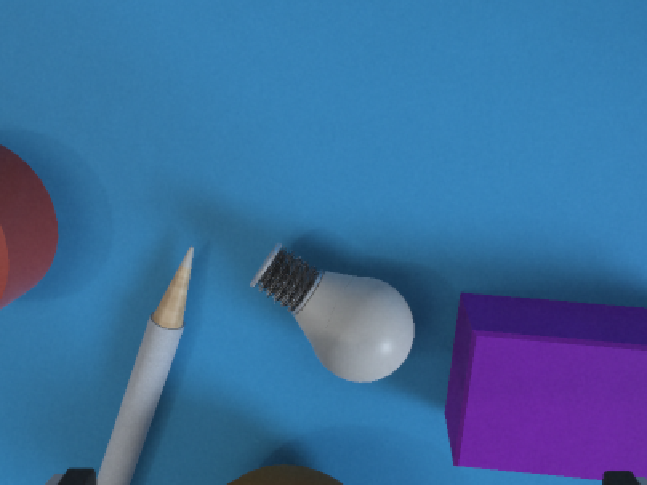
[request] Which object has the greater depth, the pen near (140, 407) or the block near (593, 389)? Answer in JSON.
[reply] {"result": "pen"}
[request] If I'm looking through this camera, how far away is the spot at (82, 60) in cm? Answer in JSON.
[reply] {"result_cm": 16.1}
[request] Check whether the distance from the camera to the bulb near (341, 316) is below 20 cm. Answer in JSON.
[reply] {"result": true}
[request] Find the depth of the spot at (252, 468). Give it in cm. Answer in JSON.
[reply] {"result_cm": 19.4}
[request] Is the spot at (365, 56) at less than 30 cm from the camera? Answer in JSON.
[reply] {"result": true}
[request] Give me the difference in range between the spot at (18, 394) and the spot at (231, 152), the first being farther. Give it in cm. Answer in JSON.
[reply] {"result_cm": 2.9}
